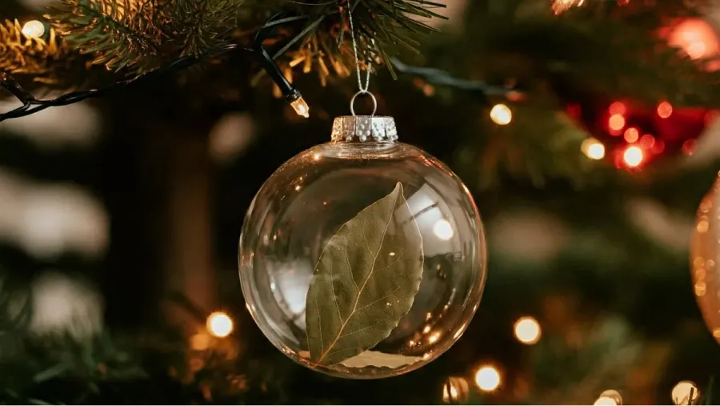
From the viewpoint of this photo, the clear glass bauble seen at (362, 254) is 11.6 inches away.
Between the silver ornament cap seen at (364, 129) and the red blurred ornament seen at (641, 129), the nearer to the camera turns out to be the silver ornament cap.
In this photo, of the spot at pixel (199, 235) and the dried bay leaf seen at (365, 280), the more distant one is the spot at pixel (199, 235).
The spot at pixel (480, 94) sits 17.6 inches from the camera.
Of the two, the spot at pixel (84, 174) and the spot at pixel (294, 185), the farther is the spot at pixel (84, 174).
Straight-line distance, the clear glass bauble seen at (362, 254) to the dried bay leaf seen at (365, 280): 0.3 inches.
